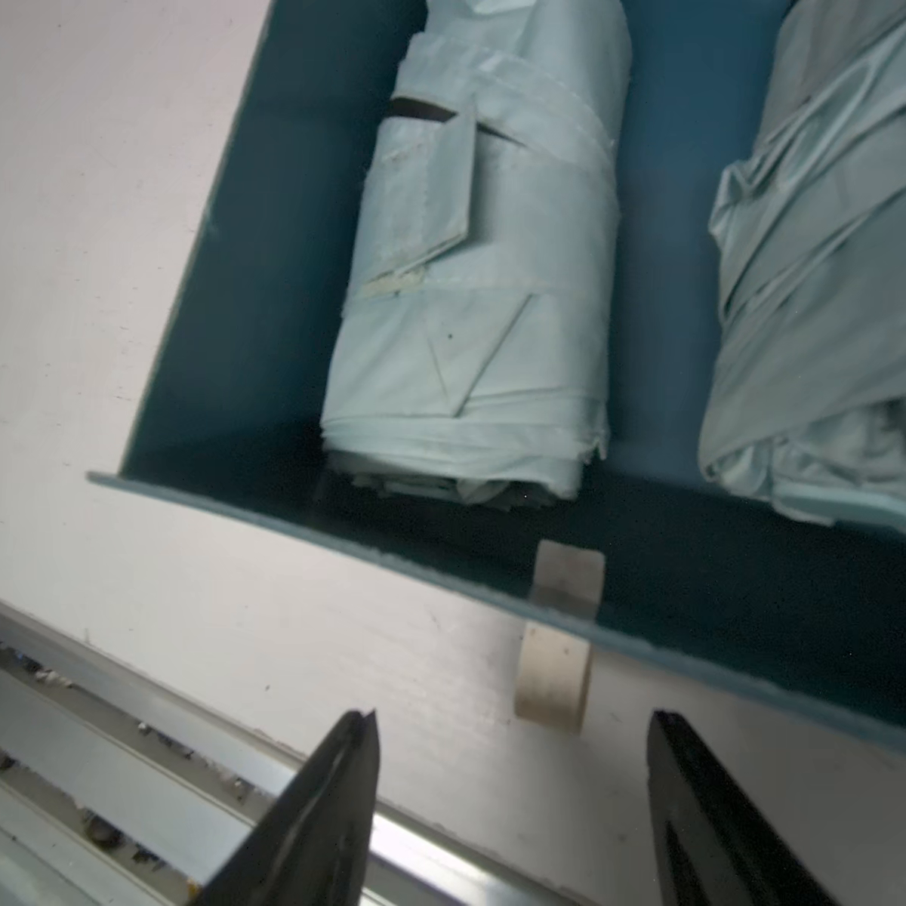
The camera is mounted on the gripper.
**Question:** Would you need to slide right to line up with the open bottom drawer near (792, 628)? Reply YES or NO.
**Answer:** YES

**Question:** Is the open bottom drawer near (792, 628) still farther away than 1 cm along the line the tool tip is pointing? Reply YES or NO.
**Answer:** YES

